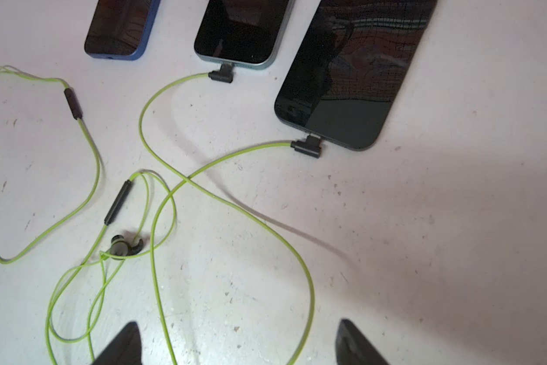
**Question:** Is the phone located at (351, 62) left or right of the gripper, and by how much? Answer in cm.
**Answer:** Right 7.4 cm

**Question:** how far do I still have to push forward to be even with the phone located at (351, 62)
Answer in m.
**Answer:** 0.146 m

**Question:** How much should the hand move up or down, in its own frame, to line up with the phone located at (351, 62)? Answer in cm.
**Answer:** Up 6.0 cm

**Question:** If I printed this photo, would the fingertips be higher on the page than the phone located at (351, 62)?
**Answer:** No

